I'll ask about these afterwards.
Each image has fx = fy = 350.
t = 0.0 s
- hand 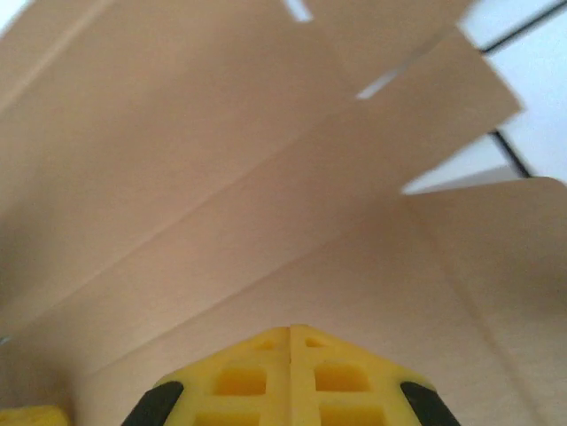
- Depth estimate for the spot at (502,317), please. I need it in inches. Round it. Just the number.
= 5
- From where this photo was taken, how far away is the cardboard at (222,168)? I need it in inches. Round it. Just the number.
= 7
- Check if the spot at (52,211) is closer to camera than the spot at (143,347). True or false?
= false
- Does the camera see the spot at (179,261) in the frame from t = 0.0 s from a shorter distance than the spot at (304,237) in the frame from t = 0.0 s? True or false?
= false
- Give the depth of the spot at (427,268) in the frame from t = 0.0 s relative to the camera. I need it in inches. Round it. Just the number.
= 6
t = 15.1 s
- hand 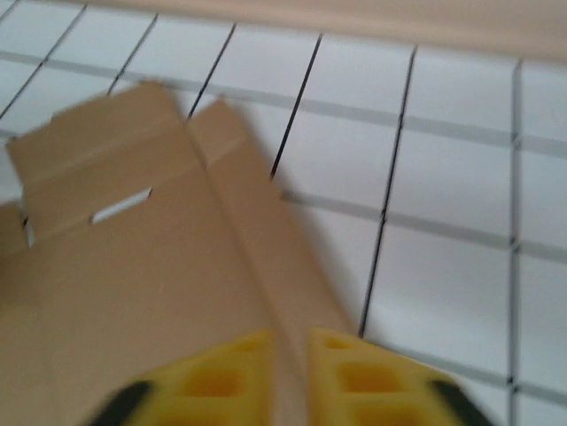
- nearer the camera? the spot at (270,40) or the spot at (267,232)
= spot at (267,232)
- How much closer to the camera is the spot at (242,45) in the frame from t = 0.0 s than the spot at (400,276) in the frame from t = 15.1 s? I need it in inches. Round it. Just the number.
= 3
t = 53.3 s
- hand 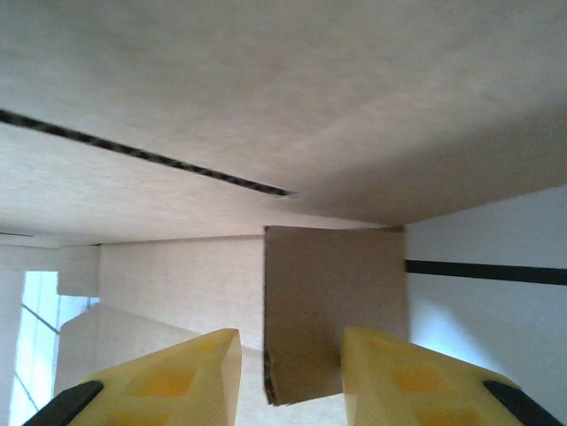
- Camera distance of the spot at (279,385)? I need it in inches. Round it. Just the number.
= 3
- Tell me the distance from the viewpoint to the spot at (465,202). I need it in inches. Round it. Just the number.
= 4
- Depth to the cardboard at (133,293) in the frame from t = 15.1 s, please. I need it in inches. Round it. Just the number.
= 11
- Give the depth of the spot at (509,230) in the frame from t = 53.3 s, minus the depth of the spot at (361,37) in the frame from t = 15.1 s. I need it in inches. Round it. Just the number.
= -11
